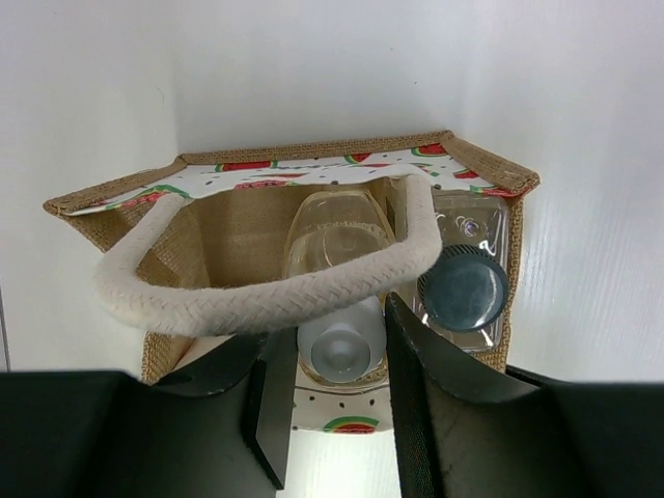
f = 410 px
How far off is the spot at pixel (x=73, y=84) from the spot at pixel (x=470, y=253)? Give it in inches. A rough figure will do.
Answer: Estimated: 13 inches.
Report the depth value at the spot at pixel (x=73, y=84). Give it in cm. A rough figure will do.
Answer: About 32 centimeters.
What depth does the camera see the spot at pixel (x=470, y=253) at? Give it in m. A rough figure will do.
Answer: I'd say 0.16 meters.
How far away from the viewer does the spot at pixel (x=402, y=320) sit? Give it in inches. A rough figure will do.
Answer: It's roughly 4 inches from the lens.
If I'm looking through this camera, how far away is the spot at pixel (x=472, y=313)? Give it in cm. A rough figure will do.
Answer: 16 centimeters.
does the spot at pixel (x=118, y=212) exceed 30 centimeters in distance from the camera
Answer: nope
